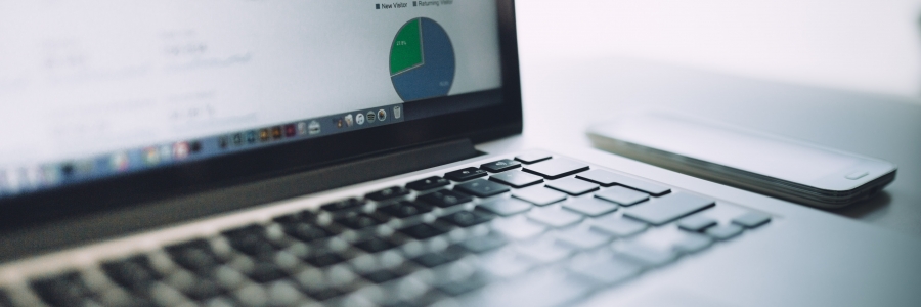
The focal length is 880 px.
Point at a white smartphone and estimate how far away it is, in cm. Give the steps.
Pixel: (747, 158)
Edge pixels: (590, 127), (888, 182)
Span in the image = √((888 − 590)² + (182 − 127)²) = 303 px
Actual span ≈ 11.8 cm
Distance = focal length × actual span / span in the image = 880 × 11.8 / 303 = 34.3 cm
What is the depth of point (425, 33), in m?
0.349
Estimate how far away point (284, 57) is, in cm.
31.7
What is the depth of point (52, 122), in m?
0.281
